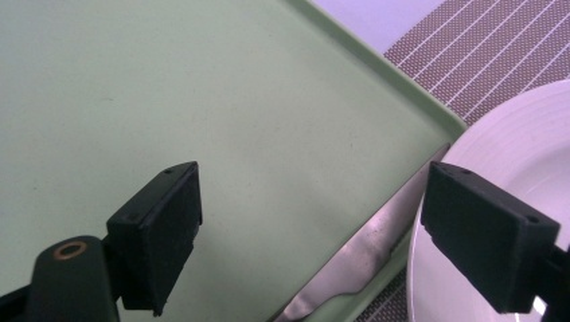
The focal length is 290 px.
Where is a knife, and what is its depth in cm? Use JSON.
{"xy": [360, 258], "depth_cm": 15.1}
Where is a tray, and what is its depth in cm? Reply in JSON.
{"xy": [151, 86], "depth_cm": 19.0}
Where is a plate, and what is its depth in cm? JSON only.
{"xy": [514, 148], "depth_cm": 13.6}
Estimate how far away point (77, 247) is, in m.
0.063
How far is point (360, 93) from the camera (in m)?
0.179
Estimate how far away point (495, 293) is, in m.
0.071
